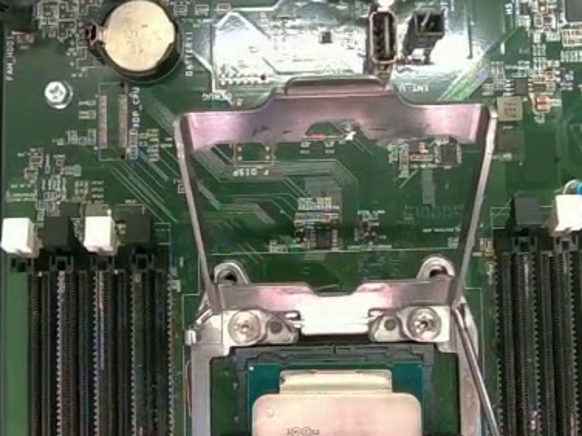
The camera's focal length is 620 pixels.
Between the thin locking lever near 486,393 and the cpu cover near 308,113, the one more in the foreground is the cpu cover.
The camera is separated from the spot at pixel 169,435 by six inches.
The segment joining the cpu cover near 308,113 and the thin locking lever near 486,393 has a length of four inches.
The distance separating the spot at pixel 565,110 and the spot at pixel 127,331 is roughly five inches.
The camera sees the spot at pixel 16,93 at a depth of seven inches.
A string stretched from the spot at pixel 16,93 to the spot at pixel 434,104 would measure five inches.
